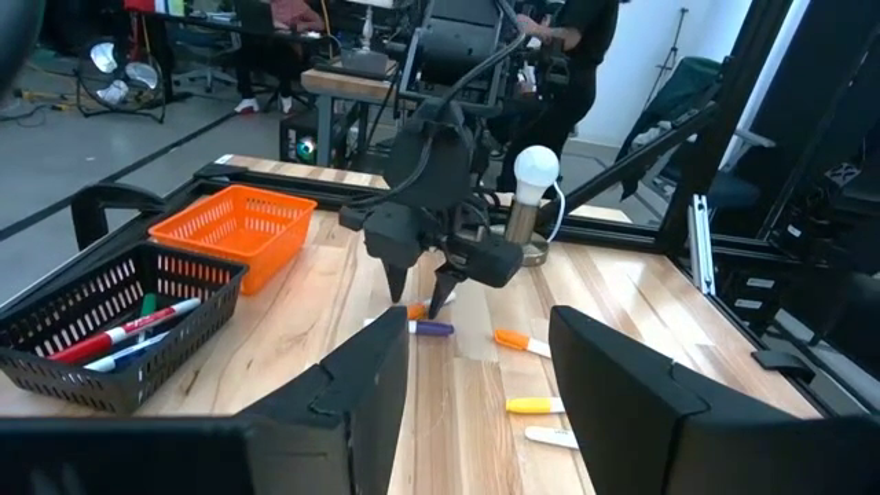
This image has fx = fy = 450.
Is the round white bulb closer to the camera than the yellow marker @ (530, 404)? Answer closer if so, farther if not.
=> Farther
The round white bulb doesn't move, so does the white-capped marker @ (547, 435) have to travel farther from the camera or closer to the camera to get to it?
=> Farther
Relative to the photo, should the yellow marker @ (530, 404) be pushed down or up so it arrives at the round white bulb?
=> Up
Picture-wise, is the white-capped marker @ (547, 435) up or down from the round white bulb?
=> Down
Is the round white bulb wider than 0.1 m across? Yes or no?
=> No
